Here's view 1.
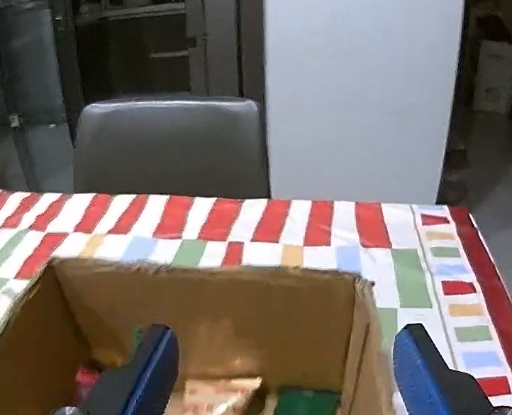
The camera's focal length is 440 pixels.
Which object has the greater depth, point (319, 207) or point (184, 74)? point (184, 74)
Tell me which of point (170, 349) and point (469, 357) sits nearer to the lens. point (170, 349)
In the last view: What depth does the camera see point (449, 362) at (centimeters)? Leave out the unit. 37.7
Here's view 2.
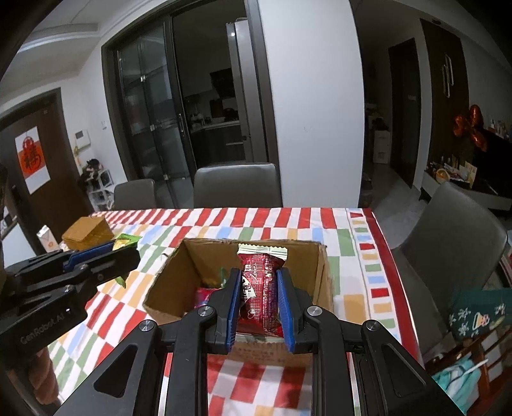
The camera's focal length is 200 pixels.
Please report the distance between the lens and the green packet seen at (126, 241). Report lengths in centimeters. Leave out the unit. 13.3
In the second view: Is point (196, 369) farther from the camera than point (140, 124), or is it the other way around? point (140, 124)
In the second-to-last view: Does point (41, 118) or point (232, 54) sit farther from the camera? point (41, 118)
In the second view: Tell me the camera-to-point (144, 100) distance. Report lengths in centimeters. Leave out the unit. 131.5
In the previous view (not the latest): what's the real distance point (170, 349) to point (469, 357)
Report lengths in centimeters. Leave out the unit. 37.0
